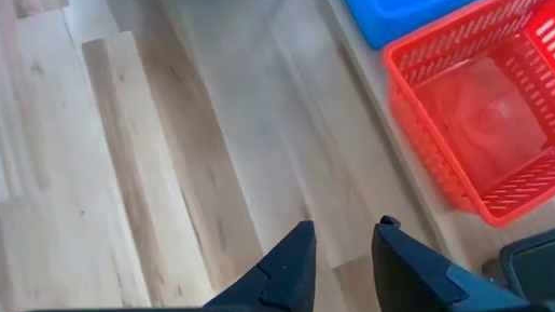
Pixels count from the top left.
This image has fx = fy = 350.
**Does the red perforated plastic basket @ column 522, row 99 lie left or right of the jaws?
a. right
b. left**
a

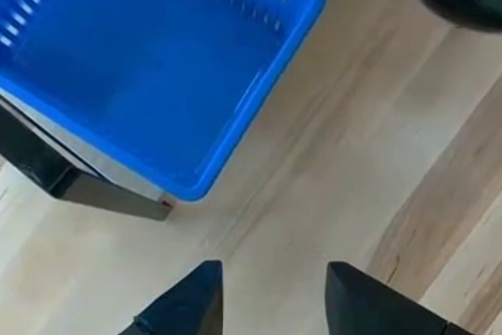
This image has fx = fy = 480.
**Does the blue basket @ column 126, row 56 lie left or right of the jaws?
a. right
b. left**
b

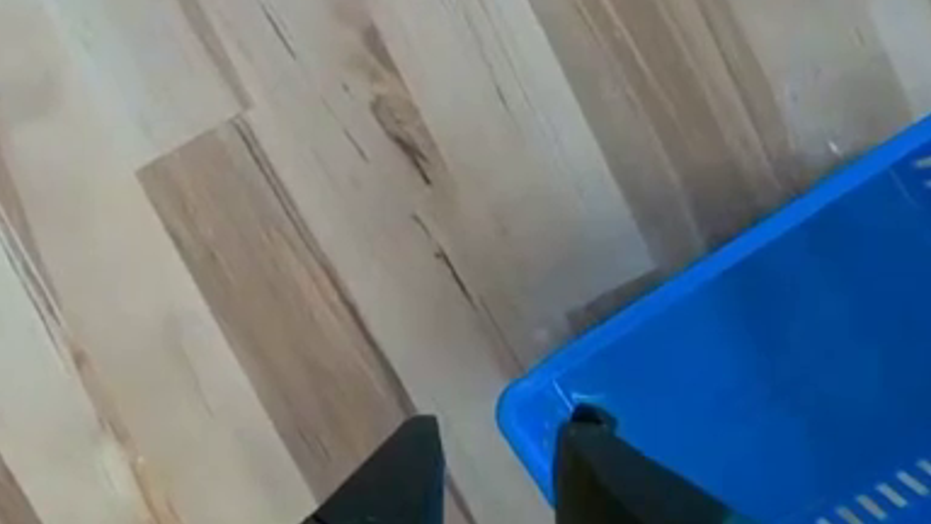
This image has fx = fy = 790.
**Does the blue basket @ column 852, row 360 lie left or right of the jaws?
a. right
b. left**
a

